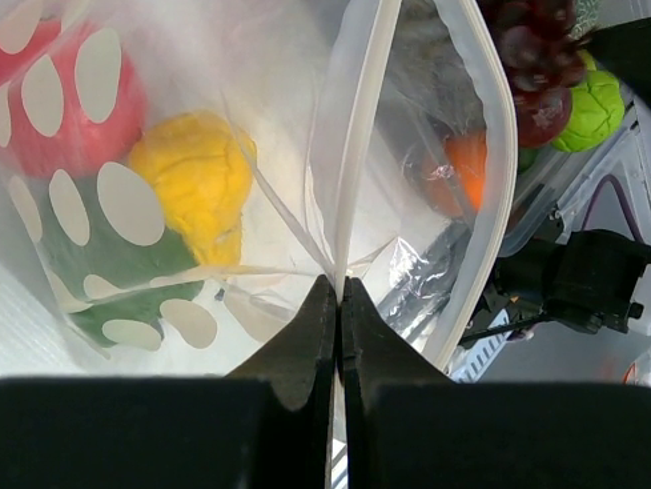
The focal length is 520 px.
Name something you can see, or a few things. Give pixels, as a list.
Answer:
- white zipper strip (368, 96)

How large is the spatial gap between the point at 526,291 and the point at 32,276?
414 millimetres

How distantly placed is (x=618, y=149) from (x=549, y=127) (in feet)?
1.10

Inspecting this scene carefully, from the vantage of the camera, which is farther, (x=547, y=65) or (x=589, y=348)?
(x=589, y=348)

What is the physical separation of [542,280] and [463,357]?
119mm

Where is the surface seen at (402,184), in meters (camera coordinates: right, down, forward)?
(0.066, -0.051, 0.438)

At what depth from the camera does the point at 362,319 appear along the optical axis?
10.8cm

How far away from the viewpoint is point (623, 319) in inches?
16.23

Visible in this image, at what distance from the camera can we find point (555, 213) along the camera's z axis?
57.0 centimetres

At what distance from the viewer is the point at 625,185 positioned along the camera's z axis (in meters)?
0.68

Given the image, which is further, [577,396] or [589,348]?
[589,348]

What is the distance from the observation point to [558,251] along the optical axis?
486mm

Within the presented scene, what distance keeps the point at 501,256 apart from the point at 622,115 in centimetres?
16.9

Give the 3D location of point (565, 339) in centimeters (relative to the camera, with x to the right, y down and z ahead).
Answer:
(30.4, 12.0, 64.8)

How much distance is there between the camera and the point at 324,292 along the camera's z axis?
12.7cm

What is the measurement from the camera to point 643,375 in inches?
30.39

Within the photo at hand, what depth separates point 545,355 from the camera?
2.066 ft

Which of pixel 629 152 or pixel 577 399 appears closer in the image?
pixel 577 399
